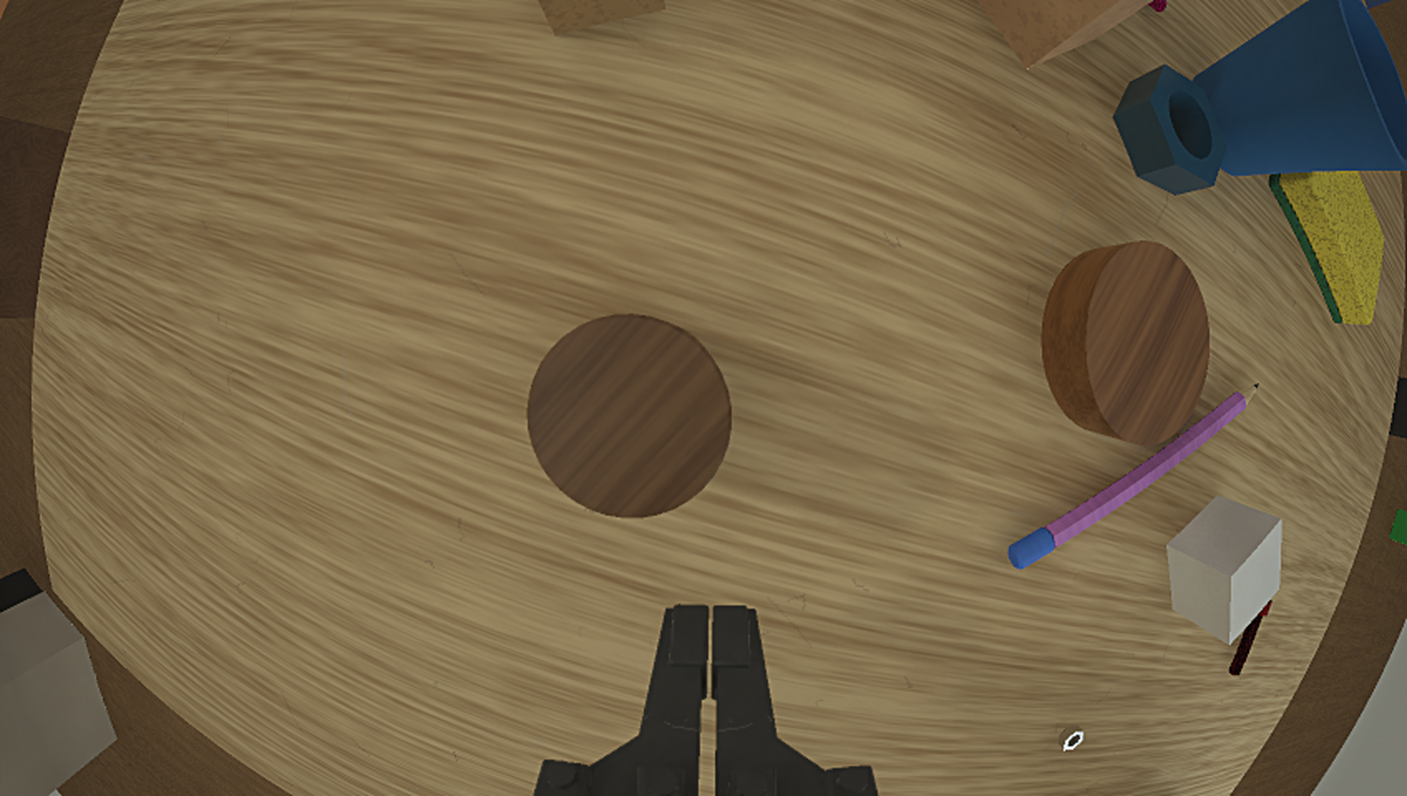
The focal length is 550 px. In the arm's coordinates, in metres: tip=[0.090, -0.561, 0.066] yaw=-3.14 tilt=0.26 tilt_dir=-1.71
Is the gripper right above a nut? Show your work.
Nut: at (1071, 737)
Where the gripper would land: (706, 550)
Gap right in the image ~ 0.150 m
Gap up in the image ~ -0.093 m
Image right, in the arm's axes = (cos(yaw), sin(yaw)) = (cos(-3.14), sin(-3.14)) = (-1.000, -0.002)
Image up, in the arm's axes = (-sin(yaw), cos(yaw)) = (0.002, -1.000)
Move = gap right * image right + gap up * image up = 0.150 * (-1.000, -0.002) + (-0.093) * (0.002, -1.000) = (-0.150, 0.093) m
New position = tip + move = (0.090, -0.561) + (-0.150, 0.093) = (-0.060, -0.468) m
Length of the move = sqrt((-0.150)**2 + 0.093**2) = 0.176 m
Lined up (within 0.02 m)? 0.176 >= 0.02, so no
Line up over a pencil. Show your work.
Pencil: at (1127, 485)
Where the gripper would land: (706, 550)
Gap right in the image ~ 0.138 m
Gap up in the image ~ 0.016 m
Image right, in the arm's axes = (cos(yaw), sin(yaw)) = (cos(-3.14), sin(-3.14)) = (-1.000, -0.002)
Image up, in the arm's axes = (-sin(yaw), cos(yaw)) = (0.002, -1.000)
Move = gap right * image right + gap up * image up = 0.138 * (-1.000, -0.002) + 0.016 * (0.002, -1.000) = (-0.138, -0.016) m
New position = tip + move = (0.090, -0.561) + (-0.138, -0.016) = (-0.048, -0.577) m
Length of the move = sqrt((-0.138)**2 + (-0.016)**2) = 0.139 m
Lined up to begin with (within 0.02 m)? 0.139 >= 0.02, so no
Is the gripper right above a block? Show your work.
Block: at (1225, 567)
Where the gripper would land: (706, 550)
Gap right in the image ~ 0.180 m
Gap up in the image ~ -0.011 m
Image right, in the arm's axes = (cos(yaw), sin(yaw)) = (cos(-3.14), sin(-3.14)) = (-1.000, -0.002)
Image up, in the arm's axes = (-sin(yaw), cos(yaw)) = (0.002, -1.000)
Move = gap right * image right + gap up * image up = 0.180 * (-1.000, -0.002) + (-0.011) * (0.002, -1.000) = (-0.180, 0.011) m
New position = tip + move = (0.090, -0.561) + (-0.180, 0.011) = (-0.090, -0.550) m
Length of the move = sqrt((-0.180)**2 + 0.011**2) = 0.180 m
Lined up (within 0.02 m)? 0.180 >= 0.02, so no
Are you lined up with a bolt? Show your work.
Bolt: at (1246, 642)
Where the gripper would land: (706, 550)
Gap right in the image ~ 0.269 m
Gap up in the image ~ -0.075 m
Image right, in the arm's axes = (cos(yaw), sin(yaw)) = (cos(-3.14), sin(-3.14)) = (-1.000, -0.002)
Image up, in the arm's axes = (-sin(yaw), cos(yaw)) = (0.002, -1.000)
Move = gap right * image right + gap up * image up = 0.269 * (-1.000, -0.002) + (-0.075) * (0.002, -1.000) = (-0.269, 0.074) m
New position = tip + move = (0.090, -0.561) + (-0.269, 0.074) = (-0.179, -0.487) m
Length of the move = sqrt((-0.269)**2 + 0.074**2) = 0.279 m
Lined up (within 0.02 m)? 0.279 >= 0.02, so no
